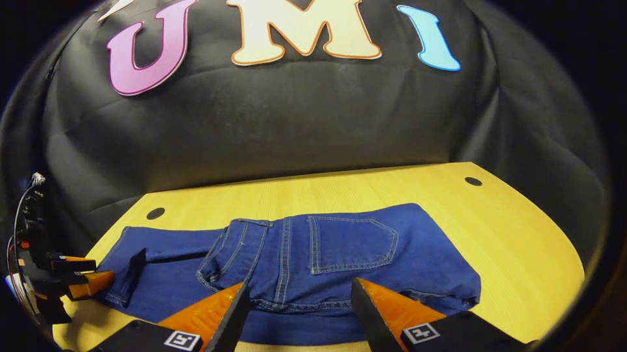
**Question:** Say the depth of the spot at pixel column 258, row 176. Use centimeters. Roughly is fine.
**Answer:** 55 centimeters

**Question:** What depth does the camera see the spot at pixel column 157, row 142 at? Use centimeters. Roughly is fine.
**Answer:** 44 centimeters

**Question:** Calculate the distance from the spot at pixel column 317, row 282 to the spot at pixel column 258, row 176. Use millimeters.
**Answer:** 404 millimeters

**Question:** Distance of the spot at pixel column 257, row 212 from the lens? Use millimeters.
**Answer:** 414 millimeters

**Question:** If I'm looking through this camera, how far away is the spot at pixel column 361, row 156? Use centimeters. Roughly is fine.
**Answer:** 55 centimeters

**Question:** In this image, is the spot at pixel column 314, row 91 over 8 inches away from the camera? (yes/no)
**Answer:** yes

